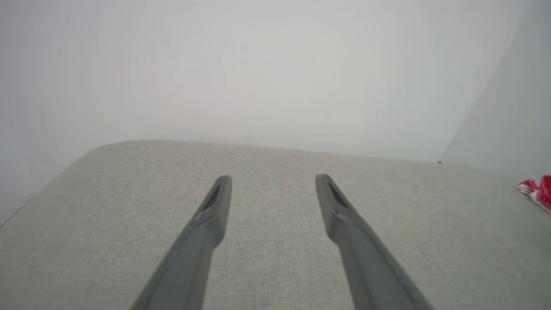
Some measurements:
(1) What distance is there between point [285, 155] and point [289, 153], in inches? Format: JSON
Solution: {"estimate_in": 0.6}
(2) how much deeper in the frame is point [102, 137] than point [289, 153]
Report lengths in inches. Format: JSON
Solution: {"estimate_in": 5.4}
(3) Relative to the camera, is point [339, 274] farther off than point [285, 155]? Format: JSON
Solution: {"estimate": false}
(4) What's the depth of point [326, 190] in this frame, in inches? Format: JSON
Solution: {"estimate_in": 3.3}
(5) Point [147, 270] is how far from the camera, in inches? Format: JSON
Solution: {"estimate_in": 7.9}
(6) Is distance camera to point [130, 38] smaller than 10 inches? Format: JSON
Solution: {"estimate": false}
